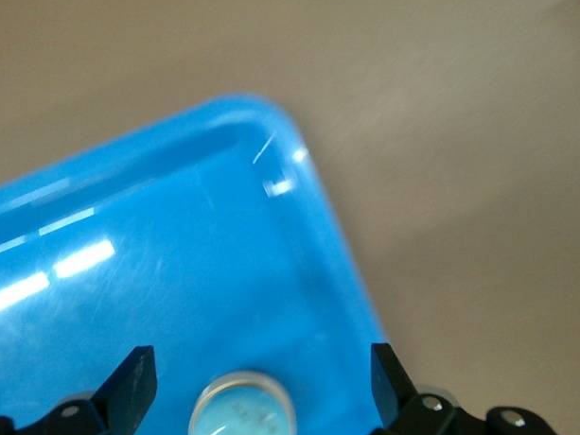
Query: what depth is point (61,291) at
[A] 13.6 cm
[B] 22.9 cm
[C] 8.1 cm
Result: B
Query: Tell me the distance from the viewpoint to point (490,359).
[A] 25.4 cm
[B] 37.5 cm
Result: A
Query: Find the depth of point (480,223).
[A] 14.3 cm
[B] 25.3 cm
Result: B
